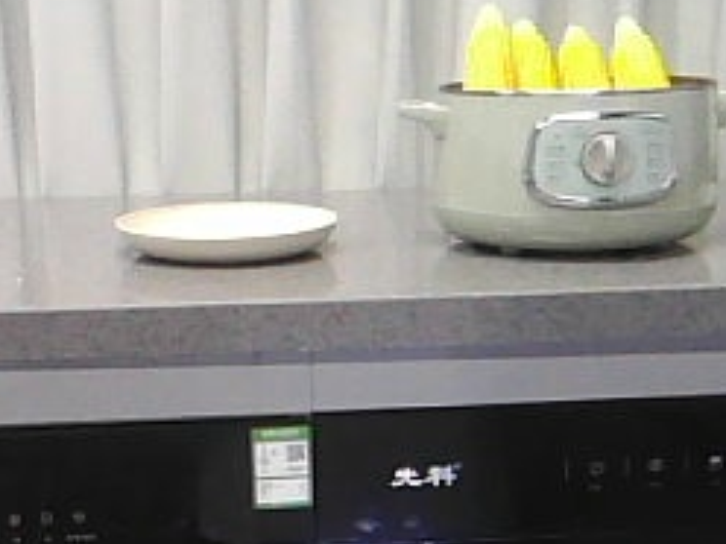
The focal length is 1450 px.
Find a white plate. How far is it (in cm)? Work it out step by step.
Location: (294, 235)
Edge pixels: (121, 232), (329, 232)
Span in pixels = 329 - 121 = 208 px
Real span: about 17.2 cm
Depth = focal length * real span / span in pixels = 1450 * 17.2 / 208 = 119.9 cm
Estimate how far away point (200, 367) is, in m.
1.075
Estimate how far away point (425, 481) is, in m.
1.115
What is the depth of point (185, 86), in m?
1.621
